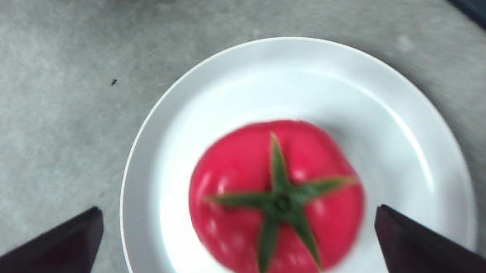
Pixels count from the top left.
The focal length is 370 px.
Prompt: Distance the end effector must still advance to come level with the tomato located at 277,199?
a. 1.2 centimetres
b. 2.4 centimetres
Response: b

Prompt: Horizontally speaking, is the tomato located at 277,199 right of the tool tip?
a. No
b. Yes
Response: b

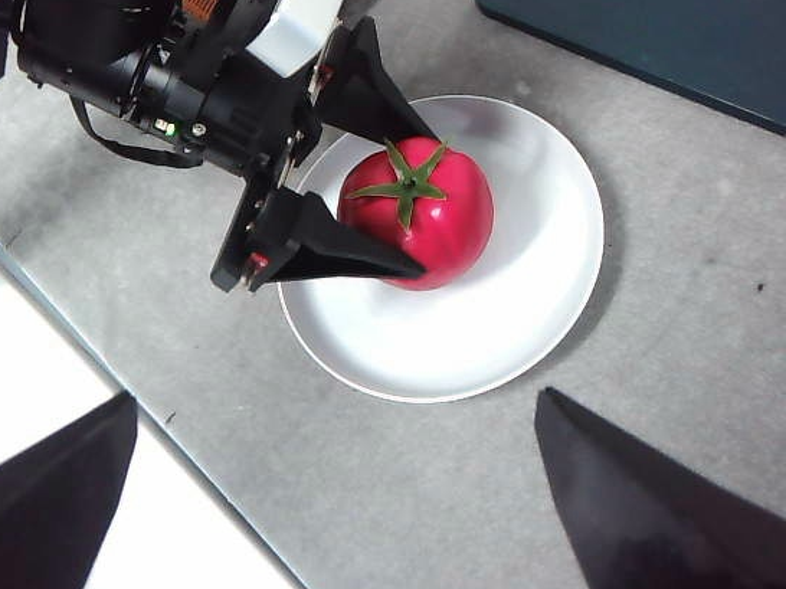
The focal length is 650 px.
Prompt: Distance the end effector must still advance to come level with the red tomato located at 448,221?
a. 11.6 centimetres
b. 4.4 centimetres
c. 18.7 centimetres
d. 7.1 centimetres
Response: c

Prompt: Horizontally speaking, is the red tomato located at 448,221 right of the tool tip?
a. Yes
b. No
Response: a

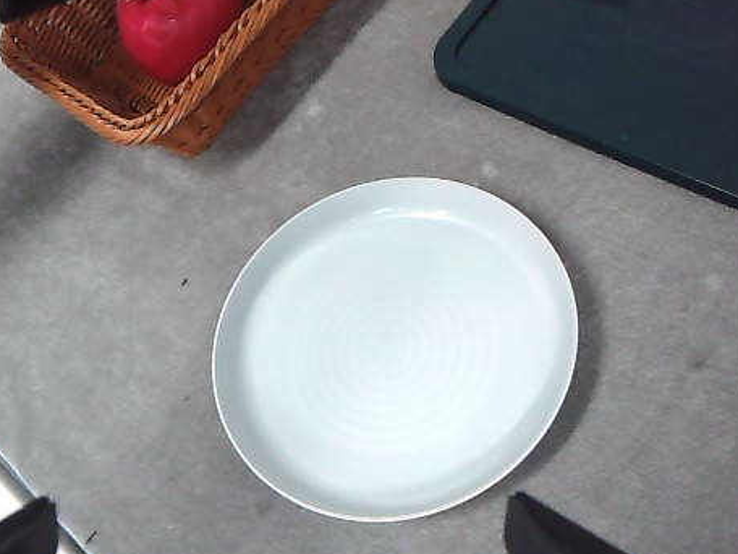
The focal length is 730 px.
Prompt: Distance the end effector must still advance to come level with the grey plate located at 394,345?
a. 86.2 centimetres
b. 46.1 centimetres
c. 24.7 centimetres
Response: c

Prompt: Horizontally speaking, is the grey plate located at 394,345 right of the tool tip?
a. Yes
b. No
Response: a

